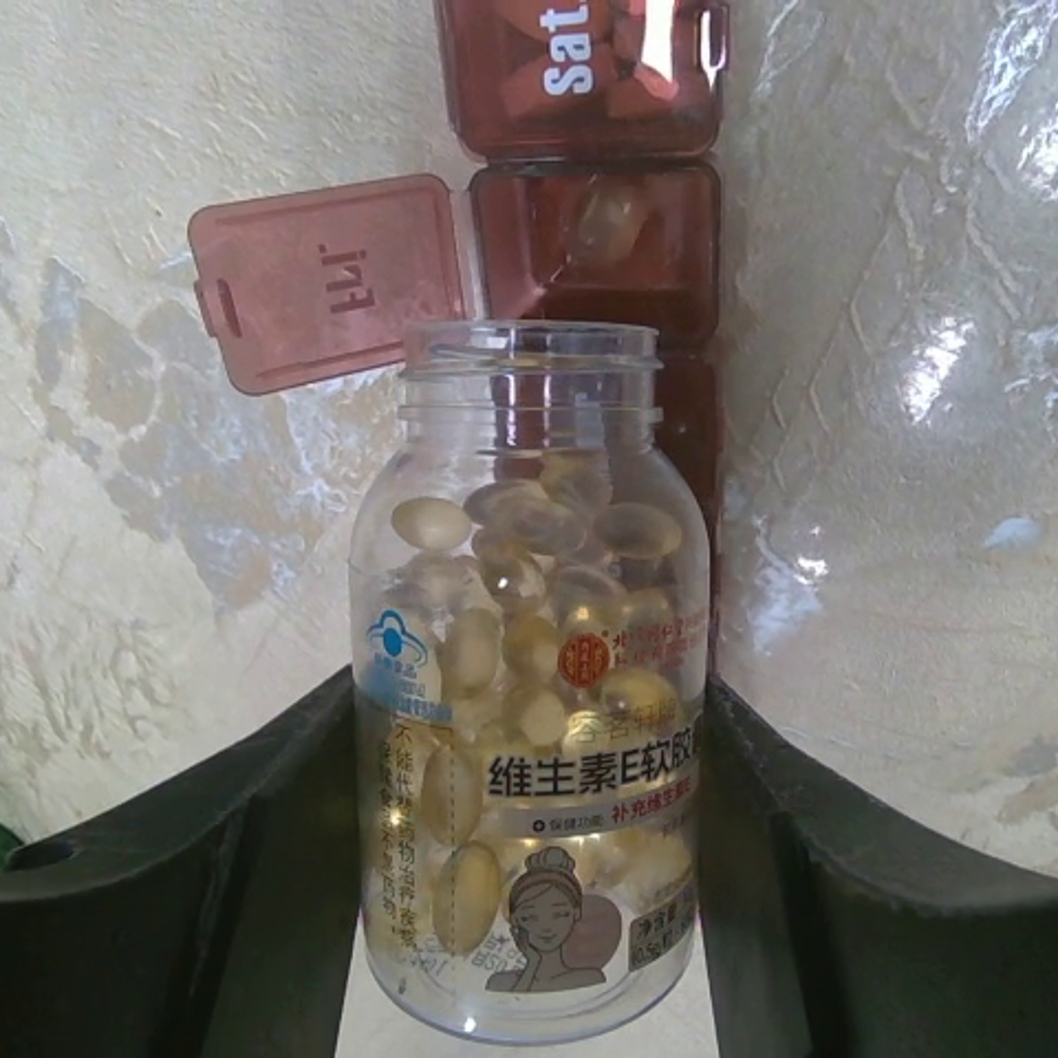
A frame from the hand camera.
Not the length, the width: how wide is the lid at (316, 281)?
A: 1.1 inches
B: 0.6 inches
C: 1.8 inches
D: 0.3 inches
A: 1.1 inches
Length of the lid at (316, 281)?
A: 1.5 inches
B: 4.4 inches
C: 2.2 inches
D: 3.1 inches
A: 1.5 inches
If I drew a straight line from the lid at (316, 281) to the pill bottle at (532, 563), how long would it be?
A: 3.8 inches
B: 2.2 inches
B: 2.2 inches
